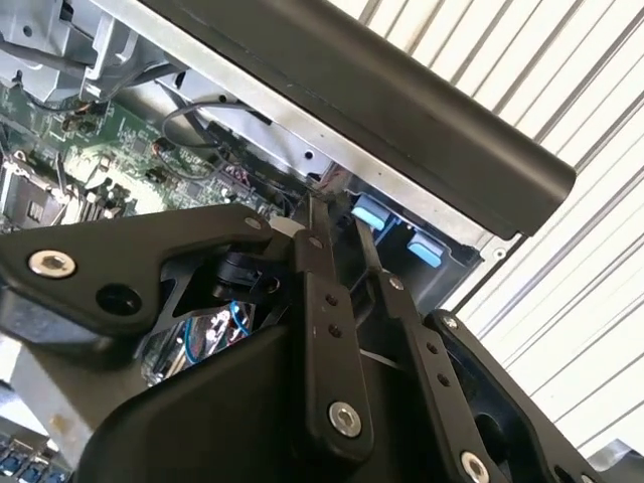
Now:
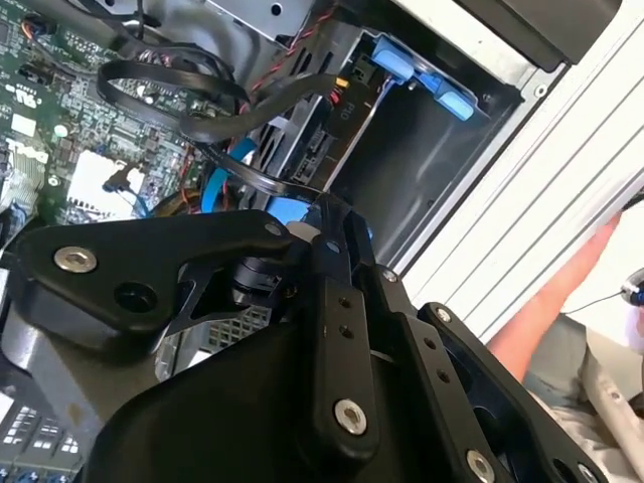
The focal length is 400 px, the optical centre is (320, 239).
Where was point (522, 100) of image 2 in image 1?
[482, 259]
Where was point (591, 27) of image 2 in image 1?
[540, 208]
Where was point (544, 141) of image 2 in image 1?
[609, 274]
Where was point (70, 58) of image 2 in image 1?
[180, 166]
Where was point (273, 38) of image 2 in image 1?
[305, 174]
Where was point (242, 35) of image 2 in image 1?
hidden
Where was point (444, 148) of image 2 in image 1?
[436, 283]
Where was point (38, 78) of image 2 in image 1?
[156, 179]
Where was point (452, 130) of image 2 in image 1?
[446, 267]
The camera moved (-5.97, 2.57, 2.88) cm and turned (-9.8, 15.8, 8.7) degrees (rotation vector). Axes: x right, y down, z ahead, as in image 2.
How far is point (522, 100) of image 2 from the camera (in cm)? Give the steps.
Match in image 1: (482, 259)
Lens distortion: small
Without the rotation = (482, 259) rotated by (9.8, -15.8, -8.7) degrees = (361, 176)
Shift in x = 361 - 522 = -161 px
Pixels from centre = 361 - 320 = 41 px
Depth = (focal length * move right - pixels from centre * move ahead) / shift = (400 * (-5.97) - 41 * 2.88) / (-161) = (-2388 - 118.08) / (-161) = -2506.08 / (-161) = 15.6 cm
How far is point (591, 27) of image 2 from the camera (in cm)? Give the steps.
Match in image 1: (540, 208)
Lens distortion: small
Without the rotation = (540, 208) rotated by (9.8, -15.8, -8.7) degrees = (406, 121)
Shift in x = 406 - 591 = -185 px
Pixels from centre = 406 - 320 = 86 px
Depth = (focal length * move right - pixels from centre * move ahead) / shift = (400 * (-5.97) - 86 * 2.88) / (-185) = (-2388 - 247.68) / (-185) = -2635.68 / (-185) = 14.2 cm
